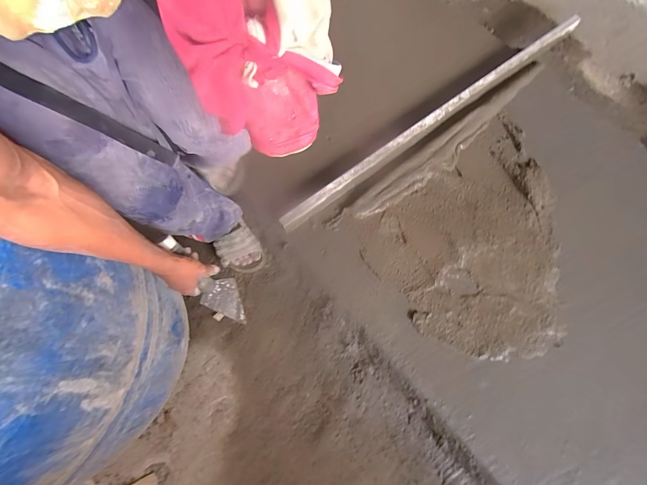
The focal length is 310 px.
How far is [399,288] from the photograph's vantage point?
80.8 centimetres

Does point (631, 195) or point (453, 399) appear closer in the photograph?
point (453, 399)

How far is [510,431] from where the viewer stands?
0.692 m

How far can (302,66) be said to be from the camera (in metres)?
0.218

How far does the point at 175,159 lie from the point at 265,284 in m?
0.453

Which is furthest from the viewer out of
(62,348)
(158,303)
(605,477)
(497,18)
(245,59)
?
(497,18)

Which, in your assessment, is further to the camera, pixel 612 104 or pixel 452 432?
pixel 612 104

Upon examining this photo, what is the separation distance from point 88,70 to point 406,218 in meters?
0.729

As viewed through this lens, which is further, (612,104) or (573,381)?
(612,104)

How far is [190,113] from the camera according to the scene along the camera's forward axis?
38.3 centimetres

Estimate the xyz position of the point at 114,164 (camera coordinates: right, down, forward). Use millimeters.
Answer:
(-305, -114, 467)

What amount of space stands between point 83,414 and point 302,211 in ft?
1.968

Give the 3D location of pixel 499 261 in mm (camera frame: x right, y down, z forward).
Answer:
(472, 51, 819)

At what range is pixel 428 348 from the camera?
761 mm

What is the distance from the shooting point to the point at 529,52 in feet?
3.540

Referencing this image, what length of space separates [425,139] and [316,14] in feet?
2.860

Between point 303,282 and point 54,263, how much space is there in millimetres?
554

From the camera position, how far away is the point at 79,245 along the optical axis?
1.186 feet

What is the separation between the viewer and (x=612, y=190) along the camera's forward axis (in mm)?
1179

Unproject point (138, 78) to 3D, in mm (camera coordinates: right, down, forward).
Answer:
(-225, -200, 389)

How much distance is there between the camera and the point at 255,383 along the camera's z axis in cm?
80.2

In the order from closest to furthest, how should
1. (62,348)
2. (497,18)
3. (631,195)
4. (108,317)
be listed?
(62,348) < (108,317) < (631,195) < (497,18)

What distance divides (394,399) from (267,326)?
1.240 feet
